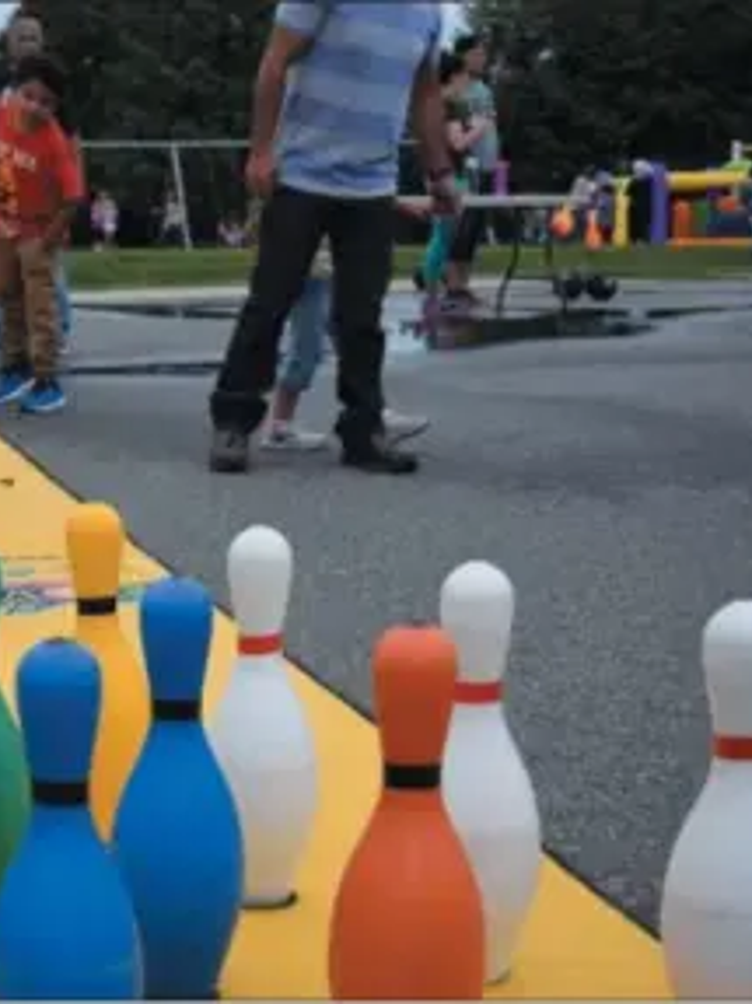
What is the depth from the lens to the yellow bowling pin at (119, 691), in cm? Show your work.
Edge pixels: (77, 503), (109, 835)
Physical span across the view ~ 38.7 cm
Apparent span = sqrt((109 - 77)**2 + (835 - 503)**2) = 334 px
Focal length ~ 2100 px
Depth = focal length * physical span / apparent span = 2100 * 38.7 / 334 = 243.3 cm
